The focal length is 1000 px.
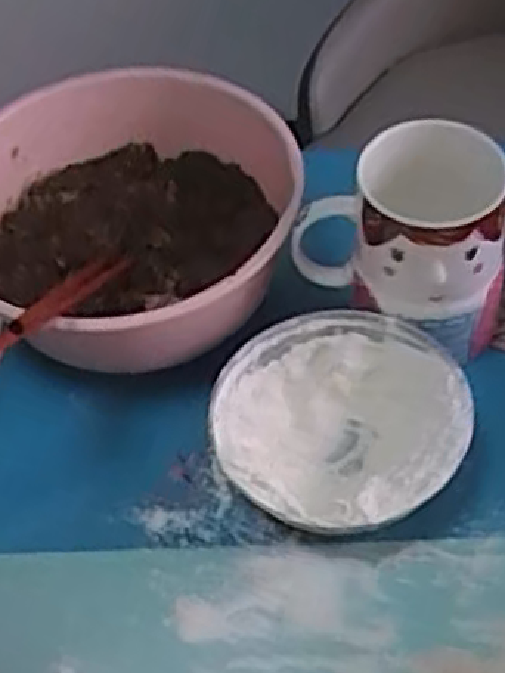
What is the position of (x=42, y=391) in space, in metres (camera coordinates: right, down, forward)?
(-0.131, 0.036, 0.640)

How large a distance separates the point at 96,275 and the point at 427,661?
292 millimetres

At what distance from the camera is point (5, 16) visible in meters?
1.608

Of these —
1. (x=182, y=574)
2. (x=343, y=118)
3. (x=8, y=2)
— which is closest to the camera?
(x=182, y=574)

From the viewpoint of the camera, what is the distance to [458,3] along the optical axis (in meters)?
1.094

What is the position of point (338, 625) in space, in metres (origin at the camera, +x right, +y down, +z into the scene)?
(0.045, 0.152, 0.516)

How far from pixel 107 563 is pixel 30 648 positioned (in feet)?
0.195

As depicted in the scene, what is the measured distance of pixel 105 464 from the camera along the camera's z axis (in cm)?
60.7

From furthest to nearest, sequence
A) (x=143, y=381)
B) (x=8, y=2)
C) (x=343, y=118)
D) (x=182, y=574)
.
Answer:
(x=8, y=2), (x=343, y=118), (x=143, y=381), (x=182, y=574)

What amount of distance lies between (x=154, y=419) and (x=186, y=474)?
5.1cm

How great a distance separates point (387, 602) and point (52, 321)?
23.6cm

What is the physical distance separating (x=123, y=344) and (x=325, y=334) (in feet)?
0.386

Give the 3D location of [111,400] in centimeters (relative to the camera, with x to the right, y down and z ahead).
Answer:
(-8.9, 4.1, 64.2)

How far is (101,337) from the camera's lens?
0.563m

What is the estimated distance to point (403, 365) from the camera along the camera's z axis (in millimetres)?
572

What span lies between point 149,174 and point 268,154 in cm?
9.0

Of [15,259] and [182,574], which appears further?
[15,259]

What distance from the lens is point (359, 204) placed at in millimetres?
556

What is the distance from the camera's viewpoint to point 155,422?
0.622 metres

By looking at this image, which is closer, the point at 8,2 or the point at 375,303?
the point at 375,303

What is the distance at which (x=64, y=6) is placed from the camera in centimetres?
150.7

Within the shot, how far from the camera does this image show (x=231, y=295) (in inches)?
22.19
